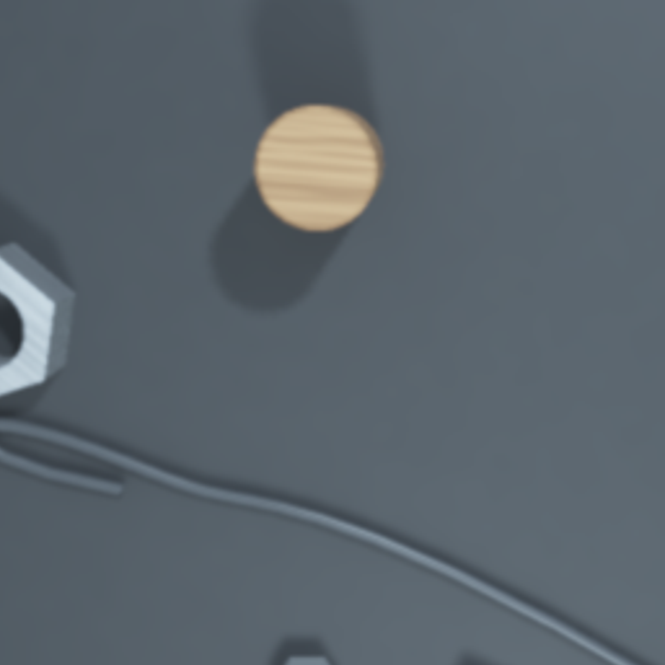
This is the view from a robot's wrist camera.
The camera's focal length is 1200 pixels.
the cylinder at pixel [319, 166] z distance from camera: 30.5 centimetres
pixel [314, 156]-to-pixel [9, 76] depth gap: 4.8 centimetres
estimated 3D distance, the cylinder at pixel [319, 166] to pixel [324, 446]: 9.7 centimetres
depth at pixel [260, 399]: 36.4 centimetres
depth at pixel [153, 21]: 34.7 centimetres
pixel [436, 120] depth: 34.5 centimetres
